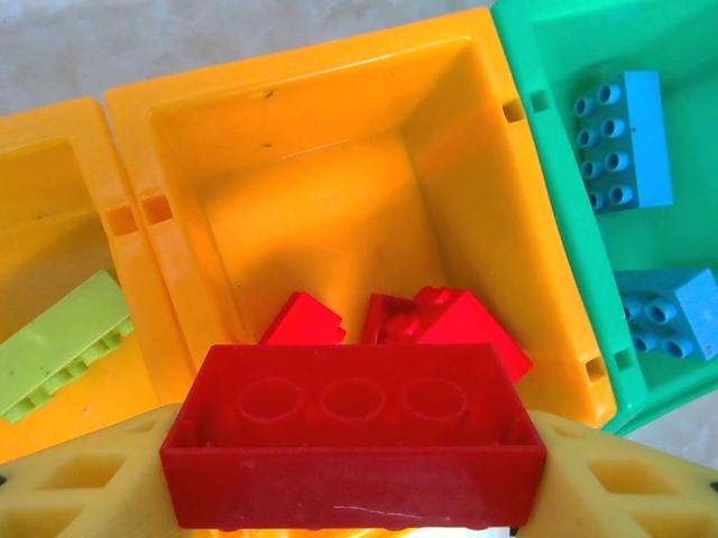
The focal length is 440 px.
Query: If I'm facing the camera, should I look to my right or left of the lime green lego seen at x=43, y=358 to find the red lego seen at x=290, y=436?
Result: left
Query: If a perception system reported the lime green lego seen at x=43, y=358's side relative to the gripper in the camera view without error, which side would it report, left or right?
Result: left
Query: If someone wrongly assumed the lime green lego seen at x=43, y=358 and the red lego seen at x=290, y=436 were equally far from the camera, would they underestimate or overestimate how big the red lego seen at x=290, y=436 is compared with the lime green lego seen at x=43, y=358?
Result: overestimate
